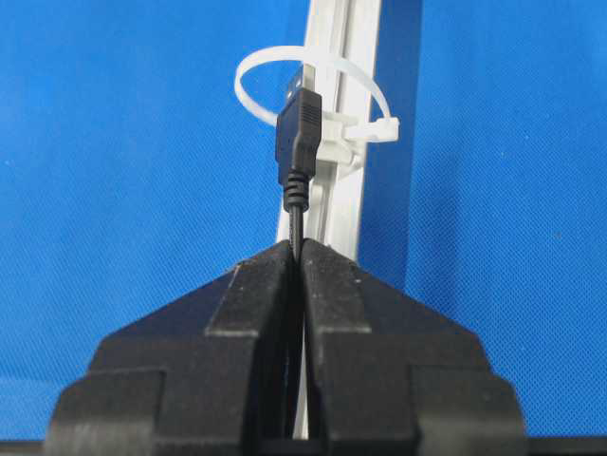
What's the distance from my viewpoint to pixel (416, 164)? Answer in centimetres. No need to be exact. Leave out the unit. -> 26
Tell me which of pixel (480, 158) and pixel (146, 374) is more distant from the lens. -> pixel (480, 158)
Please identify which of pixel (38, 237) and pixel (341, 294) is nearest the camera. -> pixel (341, 294)
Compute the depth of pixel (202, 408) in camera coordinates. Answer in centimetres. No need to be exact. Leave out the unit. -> 7
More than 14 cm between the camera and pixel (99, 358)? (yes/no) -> No
